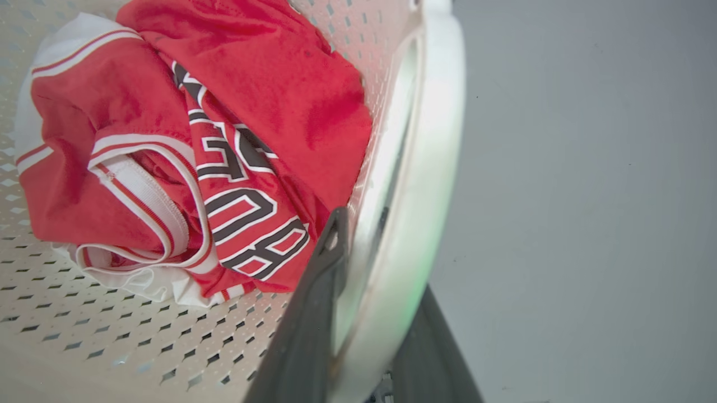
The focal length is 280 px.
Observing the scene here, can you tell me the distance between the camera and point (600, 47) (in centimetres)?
38.9

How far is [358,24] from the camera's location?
0.578 ft

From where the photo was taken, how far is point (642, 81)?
37.6 centimetres

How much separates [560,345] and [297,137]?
37.2 centimetres

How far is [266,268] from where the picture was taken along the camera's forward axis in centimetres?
17.9

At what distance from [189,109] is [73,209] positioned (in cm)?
9.8

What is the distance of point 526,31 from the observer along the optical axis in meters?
0.396

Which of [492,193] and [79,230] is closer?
[79,230]

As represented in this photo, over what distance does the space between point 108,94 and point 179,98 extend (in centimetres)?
4.4

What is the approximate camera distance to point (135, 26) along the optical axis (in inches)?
7.52

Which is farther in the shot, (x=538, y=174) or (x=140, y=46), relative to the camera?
(x=538, y=174)

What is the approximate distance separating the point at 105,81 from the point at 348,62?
0.535 ft

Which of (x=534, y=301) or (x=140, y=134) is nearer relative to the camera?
(x=140, y=134)

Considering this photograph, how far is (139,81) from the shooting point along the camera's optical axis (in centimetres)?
17.4

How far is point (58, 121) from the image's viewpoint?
171 millimetres

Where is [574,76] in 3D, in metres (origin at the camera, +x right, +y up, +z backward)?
(0.311, 0.174, -0.382)

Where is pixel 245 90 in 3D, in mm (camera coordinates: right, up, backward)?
(-71, 69, -176)

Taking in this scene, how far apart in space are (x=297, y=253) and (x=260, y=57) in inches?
5.25

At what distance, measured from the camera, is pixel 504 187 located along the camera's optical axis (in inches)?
13.04

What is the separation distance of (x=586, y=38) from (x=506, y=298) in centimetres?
39.7

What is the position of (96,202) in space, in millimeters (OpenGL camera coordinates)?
(-168, -3, -173)
